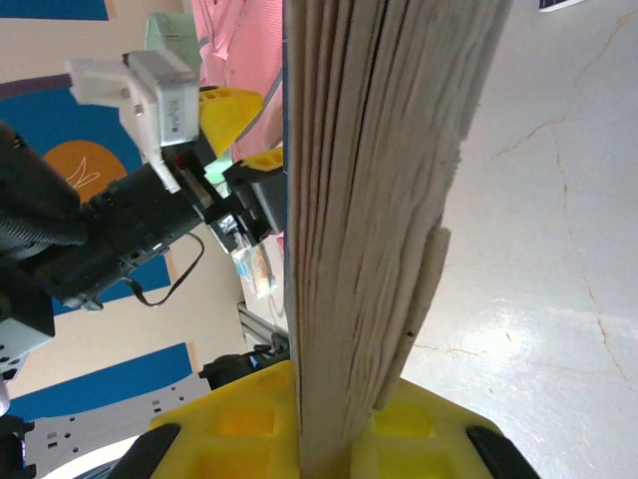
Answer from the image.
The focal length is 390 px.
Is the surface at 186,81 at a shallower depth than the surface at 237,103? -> Yes
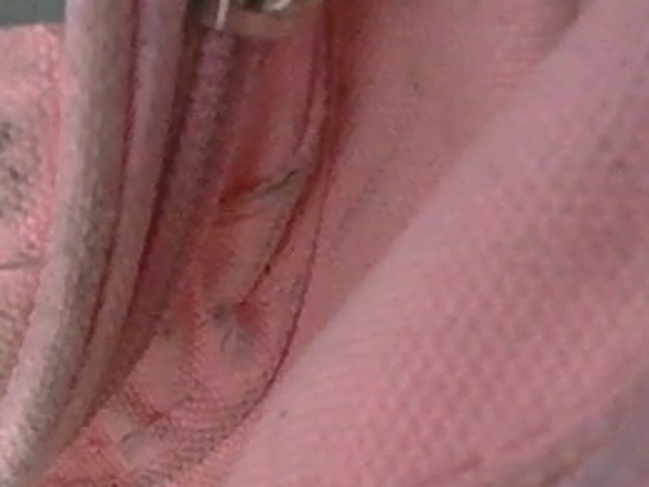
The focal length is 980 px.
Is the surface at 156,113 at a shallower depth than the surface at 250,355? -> Yes
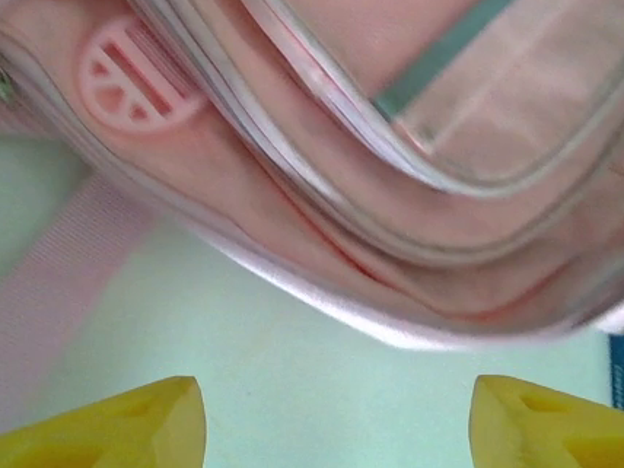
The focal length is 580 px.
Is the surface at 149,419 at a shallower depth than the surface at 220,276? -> Yes
